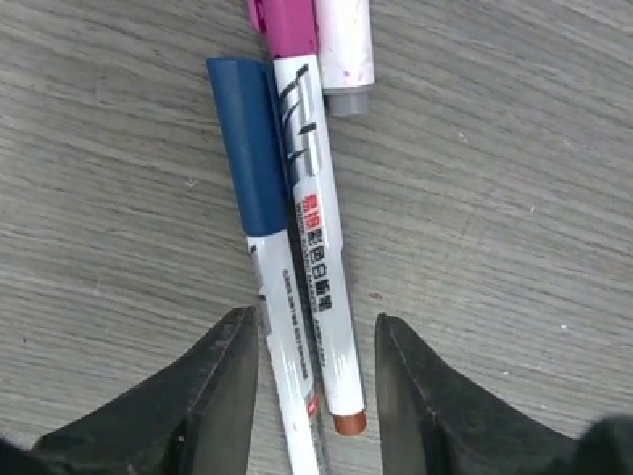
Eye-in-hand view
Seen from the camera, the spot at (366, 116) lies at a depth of 15.7 centimeters.
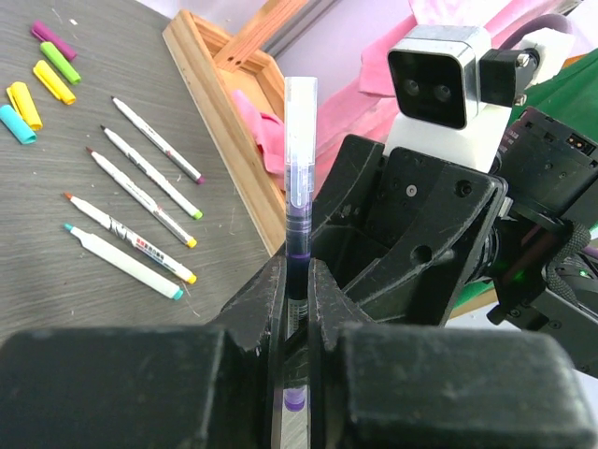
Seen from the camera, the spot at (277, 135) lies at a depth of 61.8 centimeters.
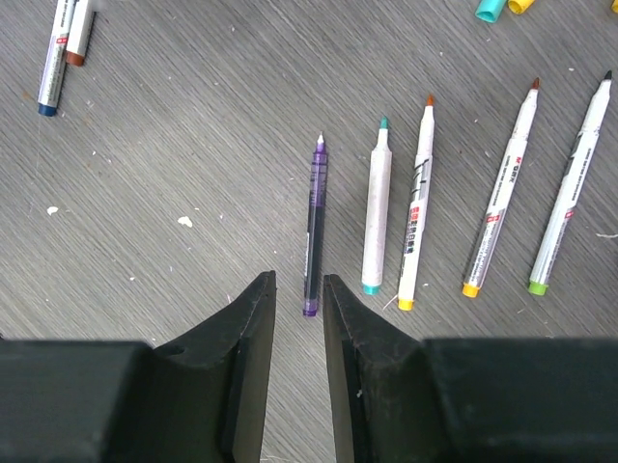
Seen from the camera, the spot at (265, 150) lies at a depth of 25.2 centimeters.
